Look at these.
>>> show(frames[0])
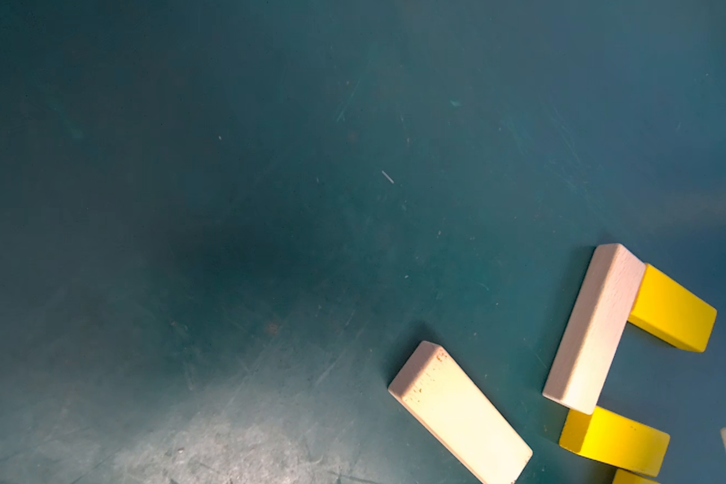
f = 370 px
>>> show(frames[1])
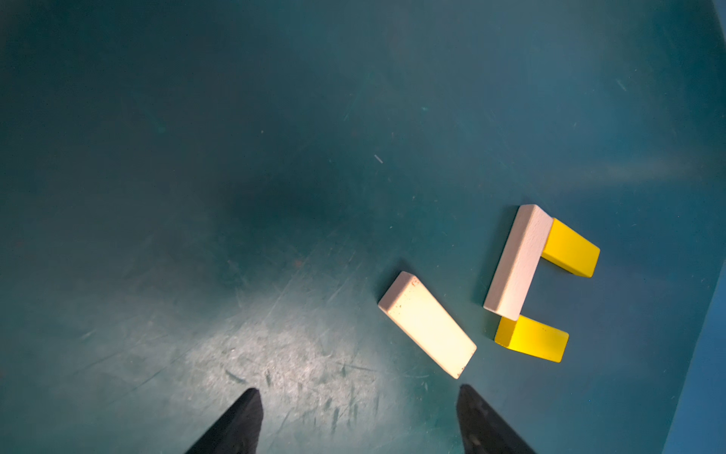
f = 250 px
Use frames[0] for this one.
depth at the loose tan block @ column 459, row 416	172mm
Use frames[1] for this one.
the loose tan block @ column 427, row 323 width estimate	30mm
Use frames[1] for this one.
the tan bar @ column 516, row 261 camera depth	200mm
